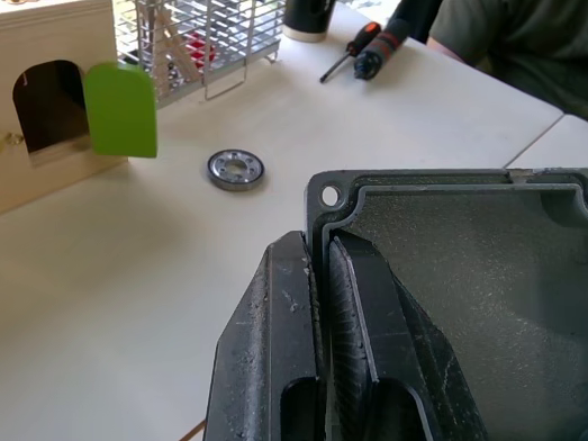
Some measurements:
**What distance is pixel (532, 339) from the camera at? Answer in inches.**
4.4 inches

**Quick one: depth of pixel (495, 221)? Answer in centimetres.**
10.9 centimetres

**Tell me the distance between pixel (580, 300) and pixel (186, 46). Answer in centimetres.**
35.4 centimetres

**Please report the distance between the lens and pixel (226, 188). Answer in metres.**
0.329 metres

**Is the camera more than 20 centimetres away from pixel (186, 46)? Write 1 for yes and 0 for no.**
1

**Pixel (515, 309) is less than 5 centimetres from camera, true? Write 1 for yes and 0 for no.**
0

